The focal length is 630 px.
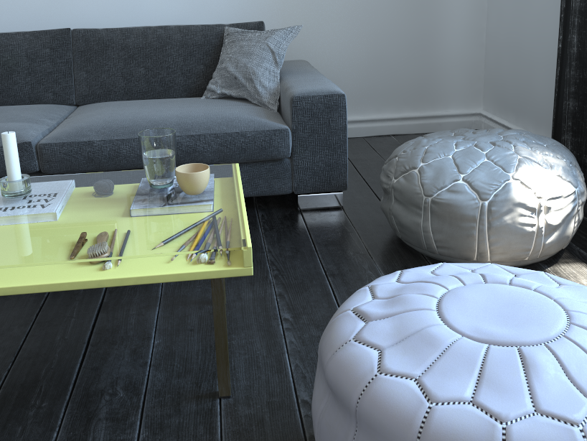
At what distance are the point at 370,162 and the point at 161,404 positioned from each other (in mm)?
1967

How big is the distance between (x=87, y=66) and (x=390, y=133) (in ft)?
5.70

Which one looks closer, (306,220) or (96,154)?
(96,154)

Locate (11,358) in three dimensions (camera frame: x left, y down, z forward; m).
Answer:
(0.73, 0.35, 1.67)

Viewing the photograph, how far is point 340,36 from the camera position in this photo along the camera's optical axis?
3463 millimetres

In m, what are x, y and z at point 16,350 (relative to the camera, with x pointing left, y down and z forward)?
(0.73, 0.34, 1.70)

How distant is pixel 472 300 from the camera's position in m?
1.10

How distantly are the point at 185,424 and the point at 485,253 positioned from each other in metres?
1.05

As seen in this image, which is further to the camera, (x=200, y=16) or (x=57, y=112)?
(x=200, y=16)

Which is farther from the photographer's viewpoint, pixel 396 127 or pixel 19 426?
pixel 396 127

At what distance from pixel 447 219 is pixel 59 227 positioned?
30.7ft

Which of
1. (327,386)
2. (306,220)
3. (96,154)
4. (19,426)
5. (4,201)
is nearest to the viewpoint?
(327,386)

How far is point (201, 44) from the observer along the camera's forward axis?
2.99 metres

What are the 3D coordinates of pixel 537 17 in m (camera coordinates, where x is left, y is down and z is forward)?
(-1.18, -0.98, 2.98)

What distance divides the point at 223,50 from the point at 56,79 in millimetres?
817

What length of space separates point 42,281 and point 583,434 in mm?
977

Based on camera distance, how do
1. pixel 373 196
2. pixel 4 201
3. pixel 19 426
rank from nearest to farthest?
pixel 19 426 < pixel 373 196 < pixel 4 201

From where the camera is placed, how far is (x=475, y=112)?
3.71 metres

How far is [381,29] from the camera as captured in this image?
3481 millimetres

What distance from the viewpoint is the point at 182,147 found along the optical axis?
7.78 ft

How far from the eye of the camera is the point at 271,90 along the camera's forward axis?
2743 mm

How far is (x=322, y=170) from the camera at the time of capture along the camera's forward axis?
2.52 meters

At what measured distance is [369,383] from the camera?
0.97 meters
